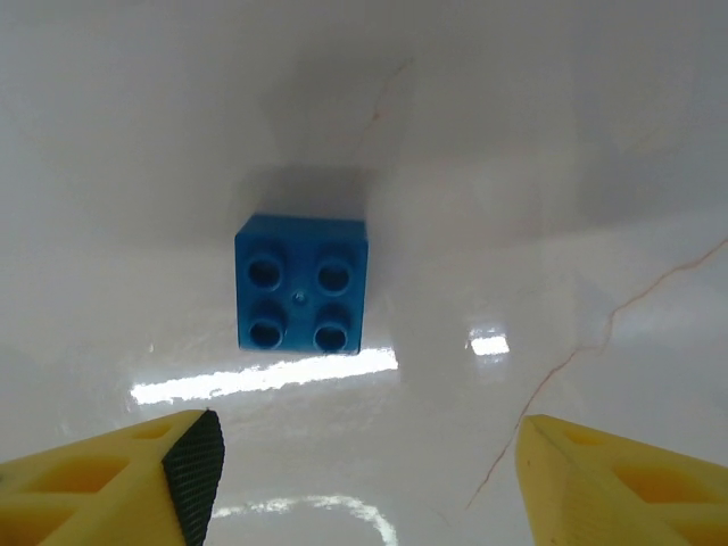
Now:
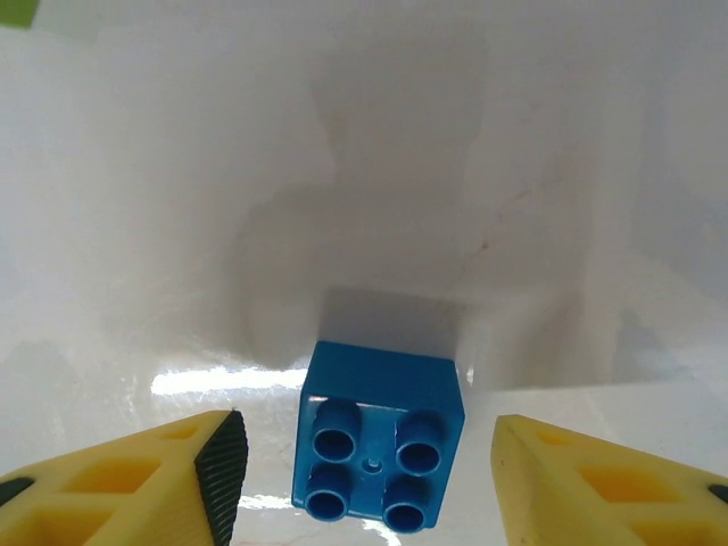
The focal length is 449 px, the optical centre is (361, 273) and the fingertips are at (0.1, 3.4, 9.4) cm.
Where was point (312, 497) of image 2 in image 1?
[253, 327]
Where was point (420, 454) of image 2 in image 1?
[335, 277]
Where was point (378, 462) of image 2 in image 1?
[304, 295]
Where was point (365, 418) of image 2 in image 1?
[290, 256]
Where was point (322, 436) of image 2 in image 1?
[253, 266]
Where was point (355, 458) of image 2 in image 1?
[284, 290]
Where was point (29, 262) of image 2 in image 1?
out of view
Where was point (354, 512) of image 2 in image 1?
[290, 346]
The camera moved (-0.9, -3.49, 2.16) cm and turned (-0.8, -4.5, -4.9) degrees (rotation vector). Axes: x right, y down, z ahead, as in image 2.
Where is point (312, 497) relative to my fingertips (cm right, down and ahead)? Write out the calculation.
Same point in image 1: (253, 327)
Lens distortion: small
Without the rotation = (253, 327) rotated by (0.8, 4.5, 4.9) degrees = (286, 312)
Shift in y = 312 - 497 = -185 px
Pixels from centre = 312 - 273 = 39 px
Depth = (focal length * move down - pixels from centre * move ahead) / shift = (449 * (-3.49) - 39 * 2.16) / (-185) = (-1567.01 - 84.24) / (-185) = -1651.25 / (-185) = 8.9 cm
Right of the camera = (x - centre x) * depth / focal length = (312 - 361) * 8.9 / 449 = -1.0 cm
Down from the camera = (y - centre y) * depth / focal length = (497 - 273) * 8.9 / 449 = 4.4 cm
Offset = (right, down, depth) - fingertips = (-1.0, 4.4, 8.9) - (0.1, 3.4, 9.4) = (-1.1, 1.0, -0.5) cm
If I closed now, would that point be between the fingertips? yes
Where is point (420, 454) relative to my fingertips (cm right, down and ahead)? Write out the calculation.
Same point in image 1: (335, 277)
Lens distortion: small
Without the rotation = (335, 277) rotated by (0.8, 4.5, 4.9) degrees = (370, 270)
Shift in y = 270 - 454 = -184 px
Pixels from centre = 270 - 273 = -3 px
Depth = (focal length * move down - pixels from centre * move ahead) / shift = (449 * (-3.49) - (-3) * 2.16) / (-184) = (-1567.01 - (-6.48)) / (-184) = -1560.53 / (-184) = 8.5 cm
Right of the camera = (x - centre x) * depth / focal length = (420 - 361) * 8.5 / 449 = 1.1 cm
Down from the camera = (y - centre y) * depth / focal length = (454 - 273) * 8.5 / 449 = 3.4 cm
Offset = (right, down, depth) - fingertips = (1.1, 3.4, 8.5) - (0.1, 3.4, 9.4) = (1.0, 0.0, -0.9) cm
If I closed now, would that point be between the fingertips? yes
